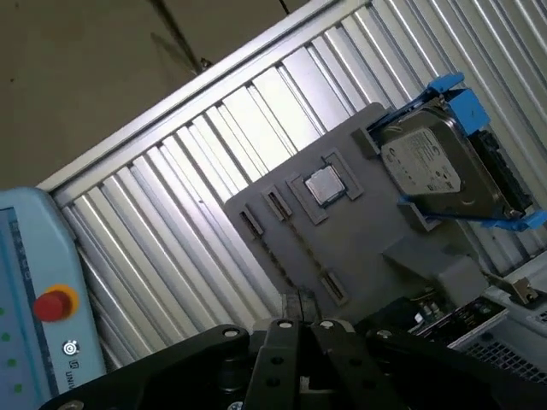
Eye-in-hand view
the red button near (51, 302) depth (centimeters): 32.7
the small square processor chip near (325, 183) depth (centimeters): 35.9
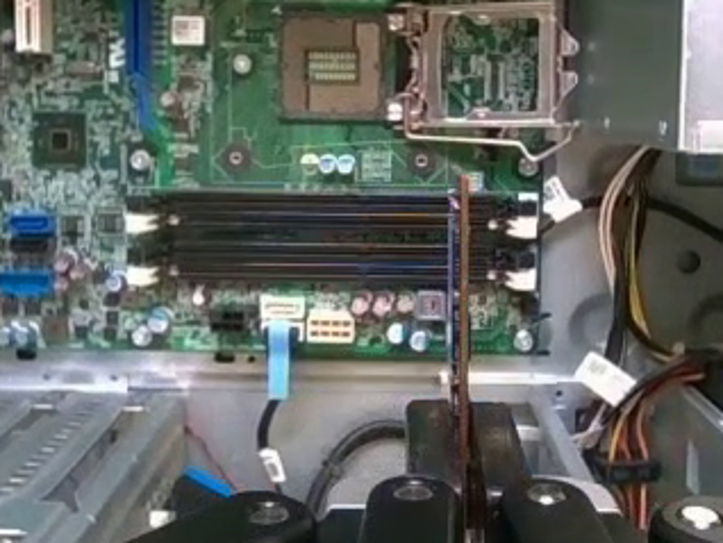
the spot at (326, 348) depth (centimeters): 38.1
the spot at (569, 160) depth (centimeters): 37.1
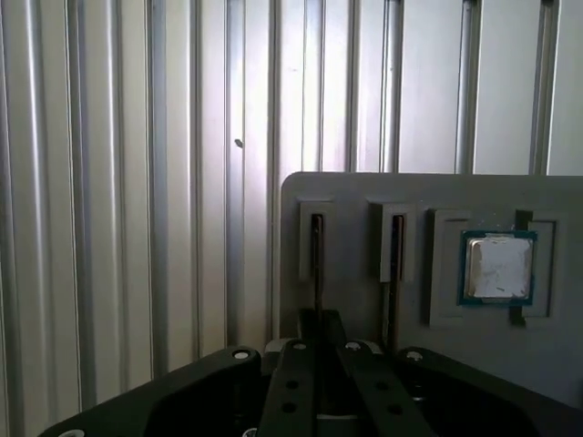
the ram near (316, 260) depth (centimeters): 16.7
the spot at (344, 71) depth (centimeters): 17.9
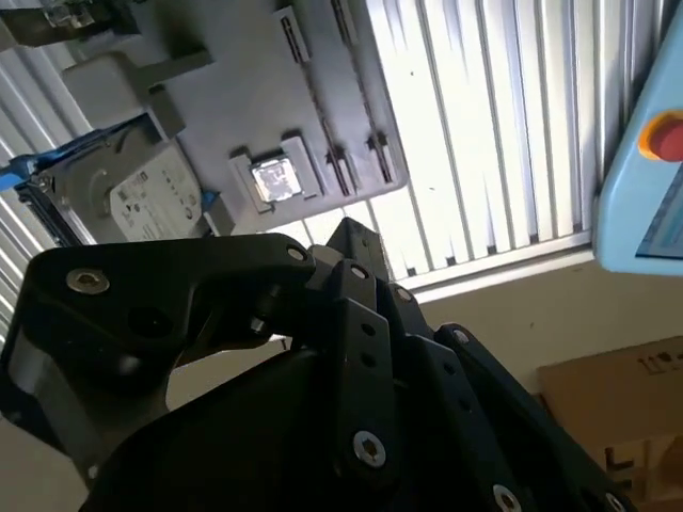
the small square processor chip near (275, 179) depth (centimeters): 35.2
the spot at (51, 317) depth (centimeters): 6.5
